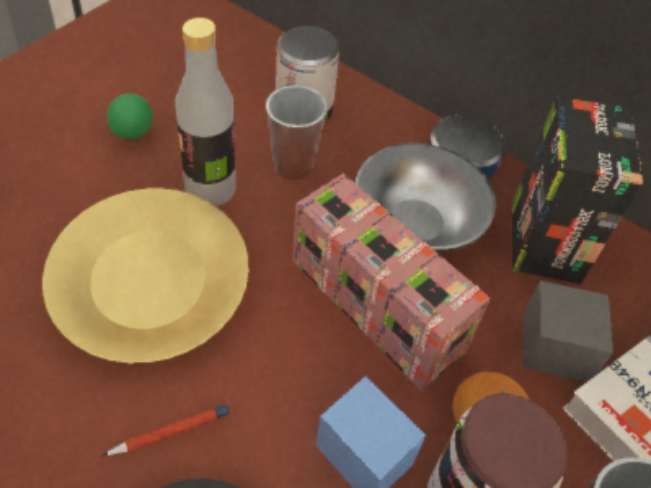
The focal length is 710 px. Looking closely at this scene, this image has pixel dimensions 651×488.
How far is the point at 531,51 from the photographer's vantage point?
92.8 centimetres

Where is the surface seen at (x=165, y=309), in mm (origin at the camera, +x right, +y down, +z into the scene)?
(-163, 66, 718)

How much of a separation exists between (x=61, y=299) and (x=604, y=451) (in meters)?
0.516

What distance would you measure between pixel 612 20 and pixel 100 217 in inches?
24.45

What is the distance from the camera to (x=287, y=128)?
754mm

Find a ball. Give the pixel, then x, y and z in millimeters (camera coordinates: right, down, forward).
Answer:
(129, 116), at (-233, -151, 812)

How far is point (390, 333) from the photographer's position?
0.684m

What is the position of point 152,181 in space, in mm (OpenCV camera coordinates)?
(-205, -73, 818)

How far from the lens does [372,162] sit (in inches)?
31.61

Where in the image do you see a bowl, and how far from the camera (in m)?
(431, 193), 0.832 m

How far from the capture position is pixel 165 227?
2.541 feet

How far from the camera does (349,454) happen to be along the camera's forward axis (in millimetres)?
603

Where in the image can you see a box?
(387, 279)

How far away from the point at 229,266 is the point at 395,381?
197mm

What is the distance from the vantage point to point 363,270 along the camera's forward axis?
65.9 cm

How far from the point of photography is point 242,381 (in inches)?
27.03
